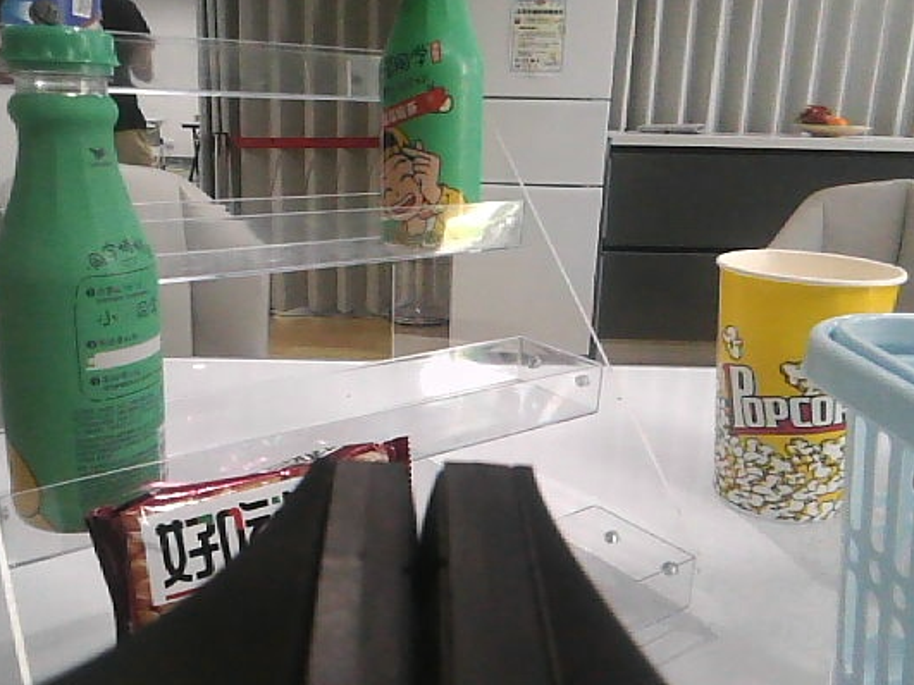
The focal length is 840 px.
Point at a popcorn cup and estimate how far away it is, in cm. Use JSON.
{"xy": [778, 427], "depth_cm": 57.7}
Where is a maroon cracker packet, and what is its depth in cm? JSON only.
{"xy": [164, 544], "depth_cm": 32.5}
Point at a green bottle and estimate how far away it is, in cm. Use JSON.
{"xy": [71, 260], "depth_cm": 33.2}
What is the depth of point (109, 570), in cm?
32.2
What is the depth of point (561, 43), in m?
3.239
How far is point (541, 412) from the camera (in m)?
0.492
